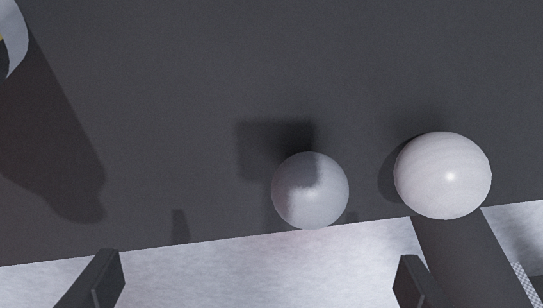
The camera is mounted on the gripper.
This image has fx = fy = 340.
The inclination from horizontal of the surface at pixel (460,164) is 64°.
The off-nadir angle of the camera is 47°.
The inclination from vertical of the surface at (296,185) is 27°.
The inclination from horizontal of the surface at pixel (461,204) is 12°.
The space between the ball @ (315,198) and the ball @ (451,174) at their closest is 0.023 meters.
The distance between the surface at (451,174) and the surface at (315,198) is 0.059 meters.
